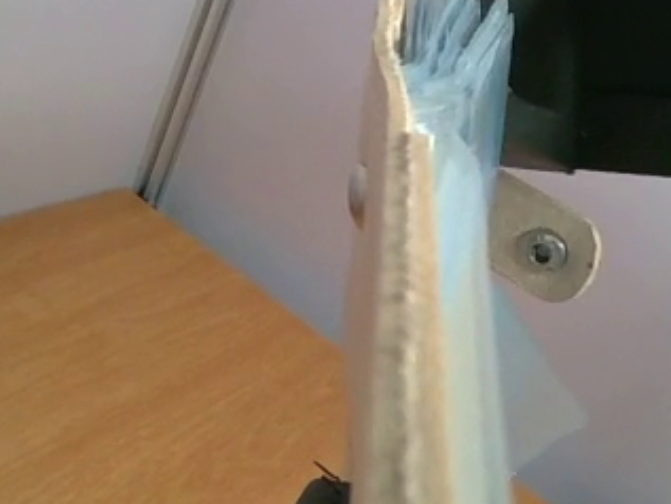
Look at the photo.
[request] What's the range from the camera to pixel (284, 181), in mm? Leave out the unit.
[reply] 944
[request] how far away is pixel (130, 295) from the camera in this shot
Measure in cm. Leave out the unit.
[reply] 83.9
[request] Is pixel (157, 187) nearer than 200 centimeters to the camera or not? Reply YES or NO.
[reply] YES
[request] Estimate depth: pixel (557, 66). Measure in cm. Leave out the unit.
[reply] 19.3
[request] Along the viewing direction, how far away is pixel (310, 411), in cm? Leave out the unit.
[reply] 79.8
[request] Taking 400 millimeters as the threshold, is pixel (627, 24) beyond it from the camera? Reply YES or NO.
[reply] NO
